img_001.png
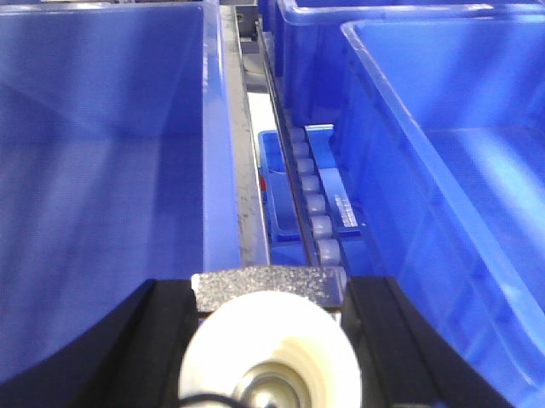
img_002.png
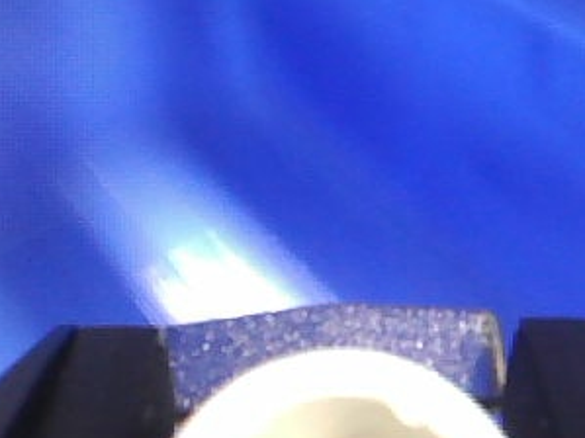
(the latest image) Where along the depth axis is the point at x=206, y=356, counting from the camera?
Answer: 11.3cm
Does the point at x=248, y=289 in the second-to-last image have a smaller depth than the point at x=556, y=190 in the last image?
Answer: yes
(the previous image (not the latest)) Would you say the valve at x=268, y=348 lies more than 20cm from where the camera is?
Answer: no
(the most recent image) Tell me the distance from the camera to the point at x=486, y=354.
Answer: 11.3cm
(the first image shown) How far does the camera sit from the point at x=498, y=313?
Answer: 22.1cm
